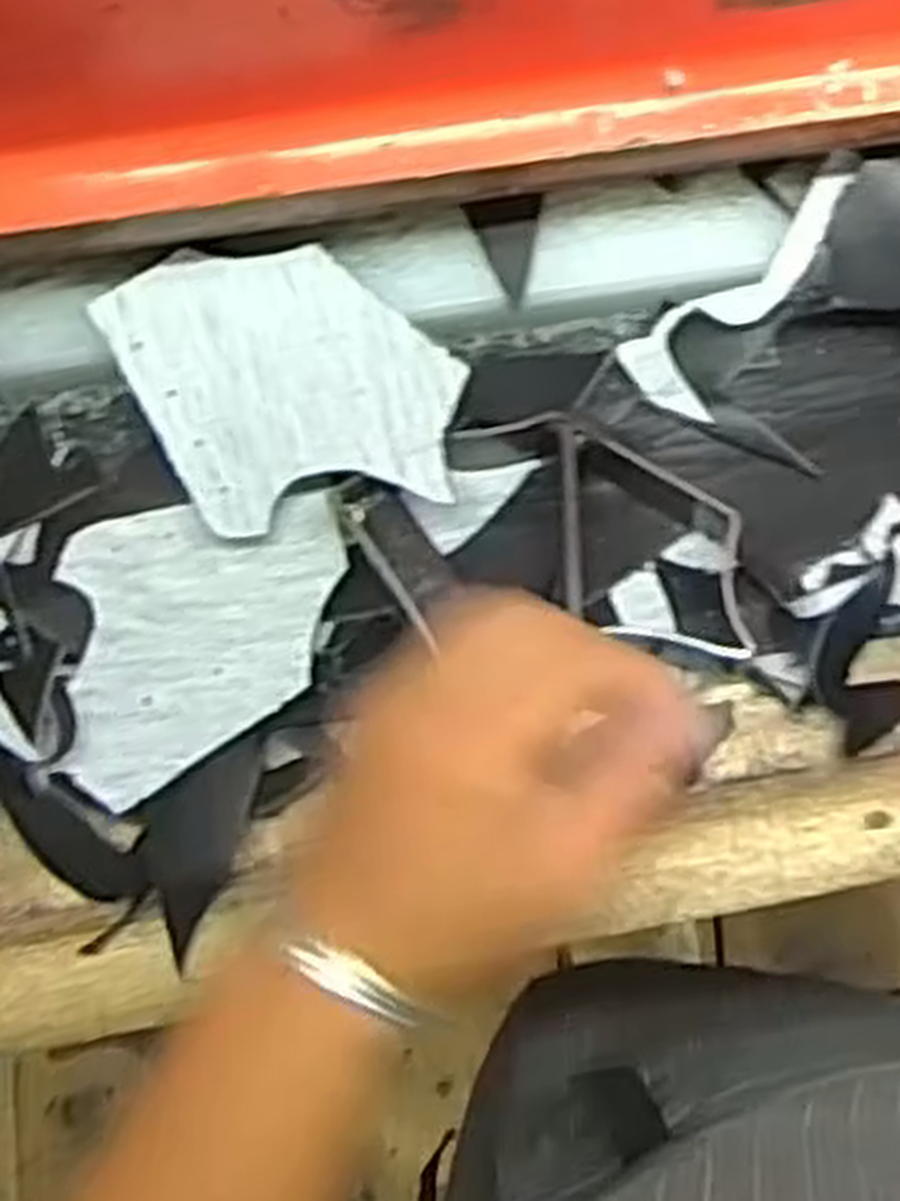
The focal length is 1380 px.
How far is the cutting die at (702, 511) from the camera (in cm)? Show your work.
Edge pixels: (561, 415), (751, 657)
Physical size: about 11.0 cm
Size in the image = sqrt((751 - 561)^2 + (657 - 415)^2) = 308 px
Distance from the camera = focal length * physical size / size in the image = 1380 * 11.0 / 308 = 49.3 cm
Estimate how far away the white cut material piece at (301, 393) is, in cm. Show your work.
Edge pixels: (118, 369), (467, 369)
Physical size: about 12.6 cm
Size in the image = 467 - 118 = 349 px
Distance from the camera = focal length * physical size / size in the image = 1380 * 12.6 / 349 = 49.8 cm
